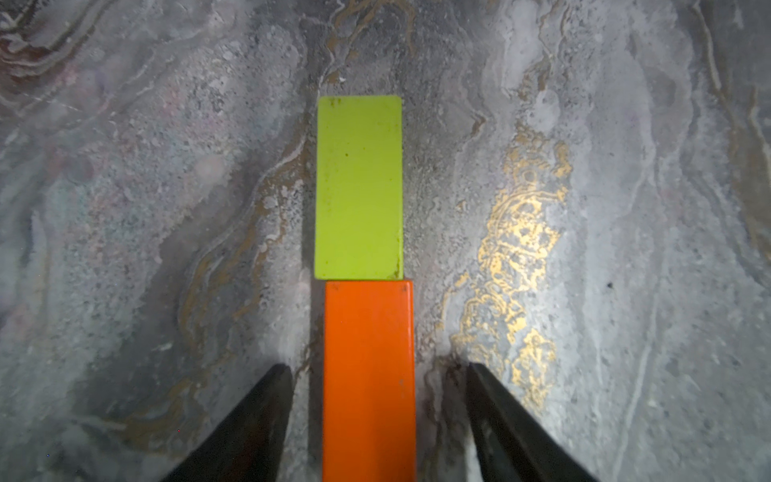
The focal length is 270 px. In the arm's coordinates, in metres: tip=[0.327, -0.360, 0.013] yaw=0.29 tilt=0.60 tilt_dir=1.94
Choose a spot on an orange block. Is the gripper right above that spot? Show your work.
Orange block: at (368, 429)
Spot straight below the gripper: (380, 380)
Error right in the image: about -0.002 m
Error up in the image: about -0.008 m
Image right, in the arm's axes = (cos(yaw), sin(yaw)) = (cos(0.29), sin(0.29)) = (0.958, 0.286)
Image up, in the arm's axes = (-sin(yaw), cos(yaw)) = (-0.286, 0.958)
Move = error right * image right + error up * image up = -0.002 * (0.958, 0.286) + (-0.008) * (-0.286, 0.958) = (0.000, -0.008) m
New position = tip + move = (0.327, -0.360) + (0.000, -0.008) = (0.327, -0.368) m
Distance to move = sqrt(0.000^2 + (-0.008)^2) = 0.008 m
Lined up (within 0.02 m)? 0.008 < 0.02, so yes
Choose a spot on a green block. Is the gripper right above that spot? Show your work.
Green block: at (362, 133)
Spot straight below the gripper: (380, 380)
Error right in the image: about -0.005 m
Error up in the image: about 0.079 m
Image right, in the arm's axes = (cos(yaw), sin(yaw)) = (cos(0.29), sin(0.29)) = (0.958, 0.286)
Image up, in the arm's axes = (-sin(yaw), cos(yaw)) = (-0.286, 0.958)
Move = error right * image right + error up * image up = -0.005 * (0.958, 0.286) + 0.079 * (-0.286, 0.958) = (-0.027, 0.074) m
New position = tip + move = (0.327, -0.360) + (-0.027, 0.074) = (0.300, -0.286) m
Distance to move = sqrt((-0.027)^2 + 0.074^2) = 0.079 m
Lined up (within 0.02 m)? 0.079 >= 0.02, so no
